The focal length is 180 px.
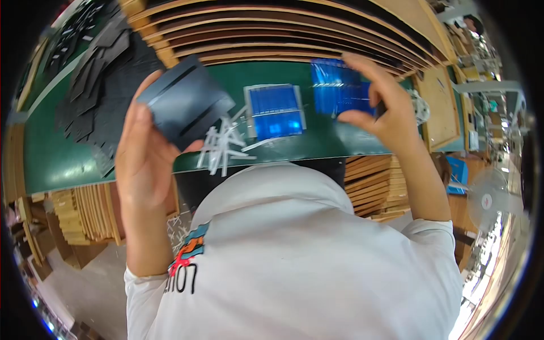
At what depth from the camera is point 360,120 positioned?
0.175 meters

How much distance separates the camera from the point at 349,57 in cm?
14.5

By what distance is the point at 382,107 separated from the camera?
15.8cm

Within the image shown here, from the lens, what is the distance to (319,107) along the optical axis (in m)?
0.194

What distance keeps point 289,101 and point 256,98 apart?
1.94 inches

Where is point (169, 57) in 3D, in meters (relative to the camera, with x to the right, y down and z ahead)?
(-0.133, -0.156, 0.166)

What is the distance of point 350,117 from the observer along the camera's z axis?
18.2cm

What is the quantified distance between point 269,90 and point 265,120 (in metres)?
0.045

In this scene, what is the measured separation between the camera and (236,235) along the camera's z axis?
0.165 metres

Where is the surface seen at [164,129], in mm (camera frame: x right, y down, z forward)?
(-107, -46, 153)

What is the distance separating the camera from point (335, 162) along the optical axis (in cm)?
44.5

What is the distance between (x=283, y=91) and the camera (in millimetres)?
234

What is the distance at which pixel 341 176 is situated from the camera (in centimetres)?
45.9

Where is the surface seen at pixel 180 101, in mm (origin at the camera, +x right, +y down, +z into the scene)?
(-89, -74, 149)
